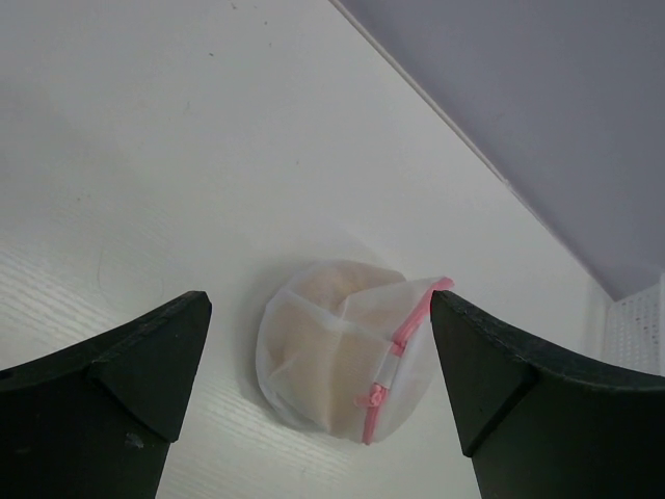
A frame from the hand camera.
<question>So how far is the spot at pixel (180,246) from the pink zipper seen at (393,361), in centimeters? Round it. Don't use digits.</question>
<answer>Twenty centimetres</answer>
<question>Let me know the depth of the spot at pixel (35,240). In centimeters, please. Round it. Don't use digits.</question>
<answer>Twenty-nine centimetres</answer>
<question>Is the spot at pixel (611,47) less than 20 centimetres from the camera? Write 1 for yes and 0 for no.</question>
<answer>0</answer>
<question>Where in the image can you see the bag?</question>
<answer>(348,348)</answer>
